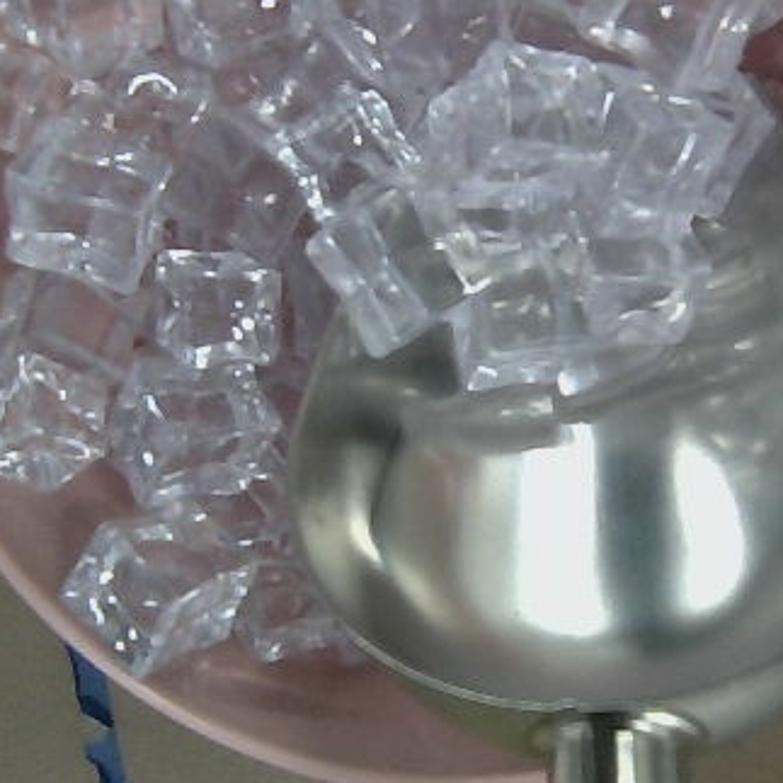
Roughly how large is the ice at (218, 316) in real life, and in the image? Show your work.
Actual size ≈ 2.2 cm
Endpoints: (218, 253), (218, 364)
Apparent size = 364 - 253 = 111 px
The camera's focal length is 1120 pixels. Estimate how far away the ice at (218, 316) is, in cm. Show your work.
Distance = focal length · actual size / apparent size = 1120 · 2.2 / 111 = 22.2 cm
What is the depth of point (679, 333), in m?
0.15
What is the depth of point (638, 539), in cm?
13.7
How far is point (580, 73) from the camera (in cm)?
16.9
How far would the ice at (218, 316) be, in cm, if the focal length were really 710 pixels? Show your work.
Distance = focal length · actual size / apparent size = 710 · 2.2 / 111 = 14.1 cm
